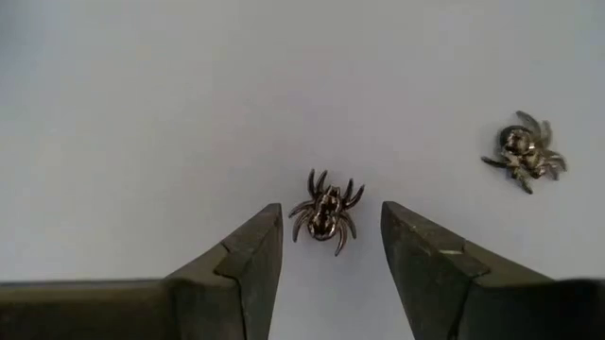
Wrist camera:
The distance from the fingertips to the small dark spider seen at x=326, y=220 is 1.7 cm.
